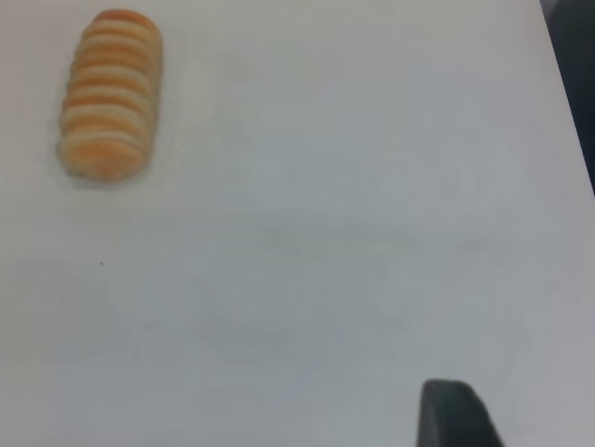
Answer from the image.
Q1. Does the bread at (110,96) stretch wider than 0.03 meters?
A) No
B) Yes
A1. B

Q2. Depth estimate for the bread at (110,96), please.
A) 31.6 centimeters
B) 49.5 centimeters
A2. B

